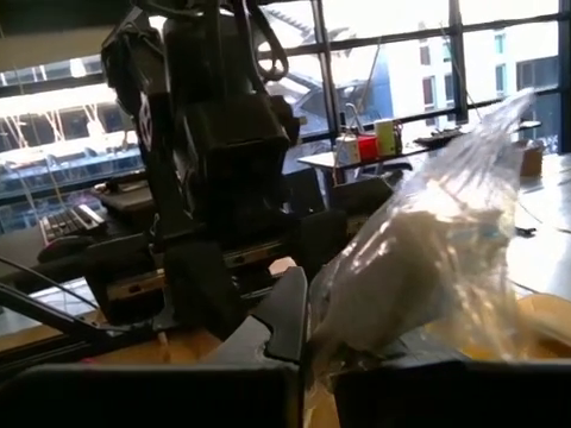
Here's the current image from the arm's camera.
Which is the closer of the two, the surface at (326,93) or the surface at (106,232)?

the surface at (106,232)

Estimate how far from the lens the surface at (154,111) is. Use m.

0.29 meters

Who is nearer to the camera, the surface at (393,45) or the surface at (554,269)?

the surface at (554,269)

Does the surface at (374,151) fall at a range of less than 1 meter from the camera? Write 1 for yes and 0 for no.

0

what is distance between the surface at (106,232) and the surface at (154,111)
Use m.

0.82 meters

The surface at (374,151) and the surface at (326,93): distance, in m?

1.44 meters

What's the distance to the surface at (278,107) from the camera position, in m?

0.22 meters

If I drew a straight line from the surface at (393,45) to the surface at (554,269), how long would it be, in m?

2.56 meters

